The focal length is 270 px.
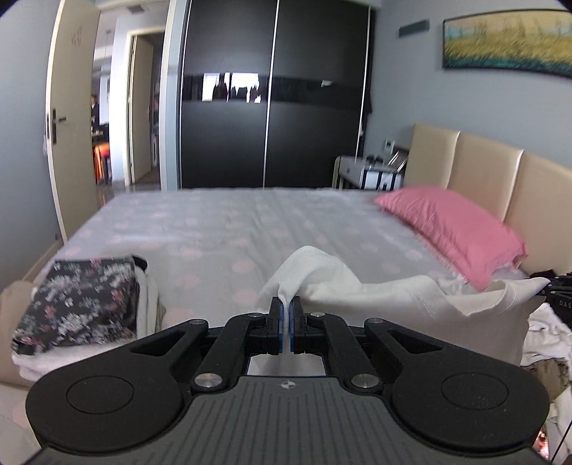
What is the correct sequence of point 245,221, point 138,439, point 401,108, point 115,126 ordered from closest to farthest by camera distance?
point 138,439, point 245,221, point 401,108, point 115,126

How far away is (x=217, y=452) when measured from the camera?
3.9 cm

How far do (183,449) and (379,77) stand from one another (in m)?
2.68

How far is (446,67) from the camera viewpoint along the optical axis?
1.27 m

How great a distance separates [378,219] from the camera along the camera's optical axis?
1287 millimetres

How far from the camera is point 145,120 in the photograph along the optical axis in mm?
3310

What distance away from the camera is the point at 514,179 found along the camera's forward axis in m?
0.92

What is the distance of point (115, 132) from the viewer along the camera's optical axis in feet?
8.68

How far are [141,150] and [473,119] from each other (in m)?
3.90

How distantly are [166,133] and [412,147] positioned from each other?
1.94m

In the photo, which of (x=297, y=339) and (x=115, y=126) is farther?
(x=115, y=126)

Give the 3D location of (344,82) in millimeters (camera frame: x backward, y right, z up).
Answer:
(-2132, 507, 1459)

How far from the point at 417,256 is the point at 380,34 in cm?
222.0

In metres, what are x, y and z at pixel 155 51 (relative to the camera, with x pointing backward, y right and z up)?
(-2.896, -1.992, 2.832)

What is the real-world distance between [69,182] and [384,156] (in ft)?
8.58

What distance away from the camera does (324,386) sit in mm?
60

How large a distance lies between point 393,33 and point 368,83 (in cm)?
59.0

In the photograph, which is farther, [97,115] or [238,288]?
[97,115]

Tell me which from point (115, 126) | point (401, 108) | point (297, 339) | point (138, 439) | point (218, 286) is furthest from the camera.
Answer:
point (115, 126)

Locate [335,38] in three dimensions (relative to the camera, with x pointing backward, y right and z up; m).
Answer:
(-1.911, 0.418, 1.847)

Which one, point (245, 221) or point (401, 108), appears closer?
point (245, 221)

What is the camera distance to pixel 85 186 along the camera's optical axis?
1.84 meters

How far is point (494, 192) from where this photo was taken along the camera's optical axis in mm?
1051
